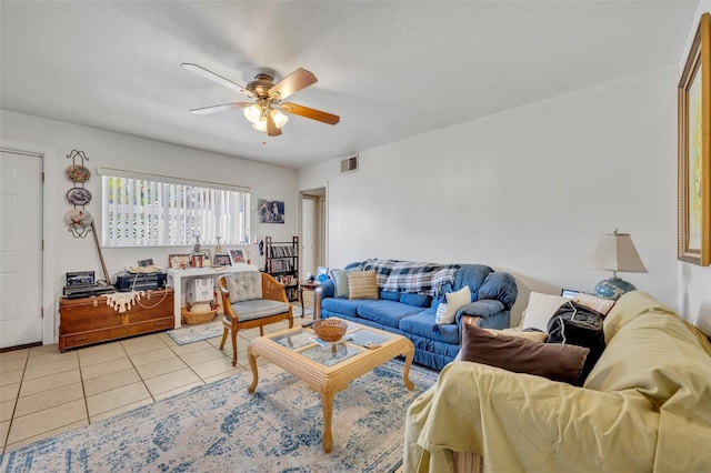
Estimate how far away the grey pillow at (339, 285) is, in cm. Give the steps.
Opposite edges: (339, 268), (342, 298)
Actual size ≈ 38.1 cm
Size in the image = √((342 − 339)² + (298 − 268)²) = 30 px
Focal length ≈ 290 px
Distance from the camera = focal length × actual size ÷ size in the image = 290 × 38.1 ÷ 30 = 368.3 cm
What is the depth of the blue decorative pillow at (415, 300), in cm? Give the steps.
Opposite edges: (399, 299), (430, 301)
Actual size ≈ 35.7 cm
Size in the image = √((430 − 399)² + (301 − 299)²) = 31 px
Distance from the camera = focal length × actual size ÷ size in the image = 290 × 35.7 ÷ 31 = 334.0 cm
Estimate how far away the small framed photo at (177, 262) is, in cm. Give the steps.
Opposite edges: (168, 261), (190, 261)
Actual size ≈ 31.9 cm
Size in the image = 190 − 168 = 22 px
Distance from the camera = focal length × actual size ÷ size in the image = 290 × 31.9 ÷ 22 = 420.5 cm
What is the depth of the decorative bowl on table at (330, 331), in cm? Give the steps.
Opposite edges: (312, 327), (347, 327)
Actual size ≈ 25.9 cm
Size in the image = 347 − 312 = 35 px
Distance from the camera = focal length × actual size ÷ size in the image = 290 × 25.9 ÷ 35 = 214.6 cm
